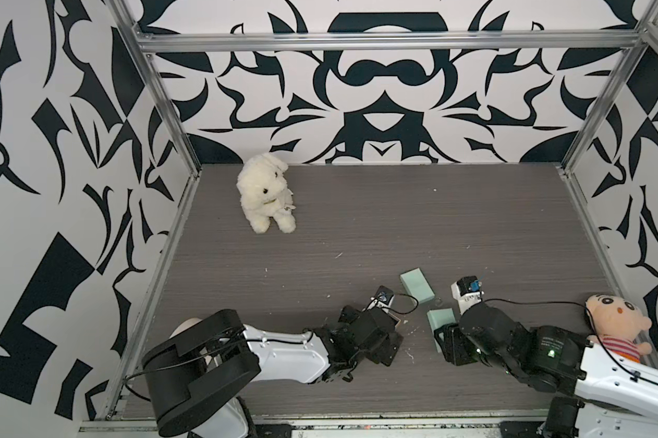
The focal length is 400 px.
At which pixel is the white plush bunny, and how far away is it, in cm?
(266, 196), 95.1 cm
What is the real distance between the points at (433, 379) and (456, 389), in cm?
5.0
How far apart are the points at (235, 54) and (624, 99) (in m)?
1.004
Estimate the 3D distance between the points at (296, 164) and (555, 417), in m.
0.938
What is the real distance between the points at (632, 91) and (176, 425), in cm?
117.4
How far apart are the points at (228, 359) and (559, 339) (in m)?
0.445
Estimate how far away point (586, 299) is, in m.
0.893
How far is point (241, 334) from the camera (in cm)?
49.9
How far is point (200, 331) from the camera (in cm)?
48.2
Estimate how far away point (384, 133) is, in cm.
118.2
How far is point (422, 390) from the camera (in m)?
0.826
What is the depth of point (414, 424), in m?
0.790
